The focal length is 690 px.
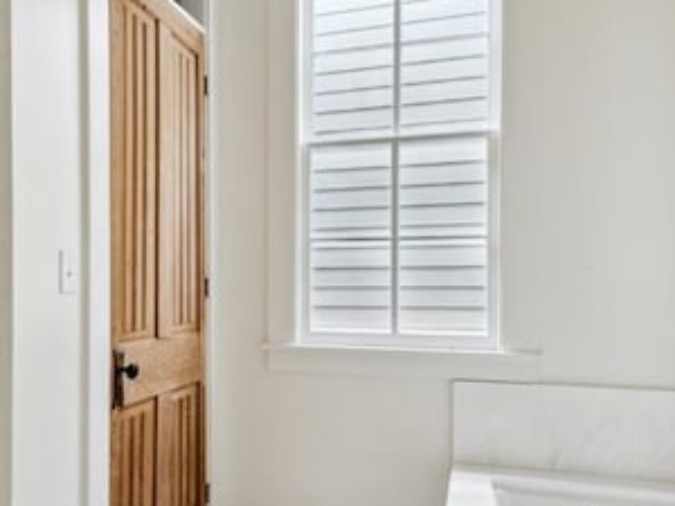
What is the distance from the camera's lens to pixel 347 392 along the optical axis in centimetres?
270

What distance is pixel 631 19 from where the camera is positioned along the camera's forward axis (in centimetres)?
258

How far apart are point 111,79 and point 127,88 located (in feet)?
0.32

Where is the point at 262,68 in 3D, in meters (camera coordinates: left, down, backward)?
(0.32, -0.74, -2.85)

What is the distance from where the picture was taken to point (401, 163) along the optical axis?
2.74 m

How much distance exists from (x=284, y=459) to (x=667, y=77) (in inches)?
76.8

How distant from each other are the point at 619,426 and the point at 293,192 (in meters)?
1.47

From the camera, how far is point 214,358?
278 centimetres

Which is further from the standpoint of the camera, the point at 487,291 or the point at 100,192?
the point at 487,291

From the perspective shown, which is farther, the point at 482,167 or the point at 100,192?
the point at 482,167

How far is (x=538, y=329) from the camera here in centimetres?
258

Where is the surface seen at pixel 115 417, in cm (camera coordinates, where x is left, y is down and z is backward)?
(70, 51, -205)

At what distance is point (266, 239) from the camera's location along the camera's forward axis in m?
2.80

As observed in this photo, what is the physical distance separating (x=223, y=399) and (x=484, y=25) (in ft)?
5.78

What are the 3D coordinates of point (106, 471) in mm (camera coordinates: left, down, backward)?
(677, 640, -1906)

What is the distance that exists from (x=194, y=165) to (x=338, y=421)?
1.16m

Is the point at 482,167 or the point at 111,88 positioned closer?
the point at 111,88

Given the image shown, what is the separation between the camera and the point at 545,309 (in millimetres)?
2581

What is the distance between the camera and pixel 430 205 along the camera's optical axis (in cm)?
271

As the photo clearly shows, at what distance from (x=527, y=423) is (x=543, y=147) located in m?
1.00

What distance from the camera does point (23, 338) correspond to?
1.56 m
